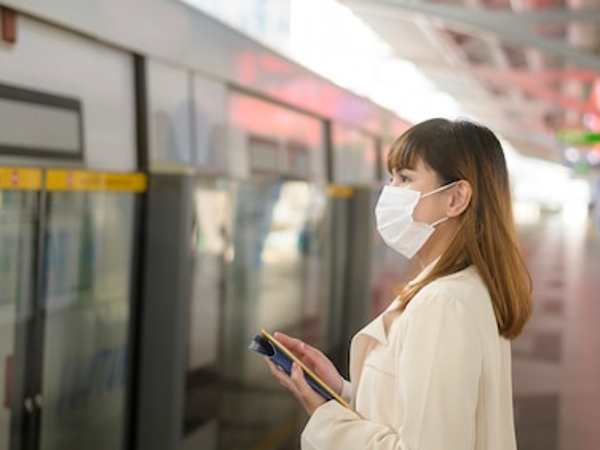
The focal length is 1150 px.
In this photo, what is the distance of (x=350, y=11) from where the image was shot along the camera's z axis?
22.0 meters

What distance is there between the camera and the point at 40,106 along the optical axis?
4.46m

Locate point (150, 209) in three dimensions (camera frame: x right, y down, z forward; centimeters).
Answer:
(-68, -7, 532)

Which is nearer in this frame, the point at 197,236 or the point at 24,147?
the point at 24,147

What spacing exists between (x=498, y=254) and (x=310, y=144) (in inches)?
281

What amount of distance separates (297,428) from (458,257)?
19.2 feet

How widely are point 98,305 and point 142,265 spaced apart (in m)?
0.36

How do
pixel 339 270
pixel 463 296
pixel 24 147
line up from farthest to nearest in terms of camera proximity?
pixel 339 270, pixel 24 147, pixel 463 296

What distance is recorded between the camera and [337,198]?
976 cm

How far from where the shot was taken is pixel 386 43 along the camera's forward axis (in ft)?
95.8

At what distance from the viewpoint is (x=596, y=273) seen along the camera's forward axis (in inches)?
1050

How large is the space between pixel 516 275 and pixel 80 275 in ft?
9.45

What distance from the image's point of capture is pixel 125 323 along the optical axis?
5274 millimetres

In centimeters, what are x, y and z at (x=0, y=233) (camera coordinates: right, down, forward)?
(-106, 3, 414)

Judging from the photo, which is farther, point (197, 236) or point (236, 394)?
point (236, 394)

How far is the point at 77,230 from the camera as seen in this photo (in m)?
4.77

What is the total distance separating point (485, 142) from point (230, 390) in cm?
428

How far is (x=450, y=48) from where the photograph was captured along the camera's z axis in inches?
1265

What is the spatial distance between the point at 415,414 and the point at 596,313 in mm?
15501

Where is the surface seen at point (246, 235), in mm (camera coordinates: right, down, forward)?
(-303, 59, 6567)

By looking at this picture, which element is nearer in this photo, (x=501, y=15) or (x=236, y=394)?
(x=236, y=394)

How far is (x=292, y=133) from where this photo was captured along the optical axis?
8.75 m

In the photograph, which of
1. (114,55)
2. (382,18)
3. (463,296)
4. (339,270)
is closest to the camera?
(463,296)
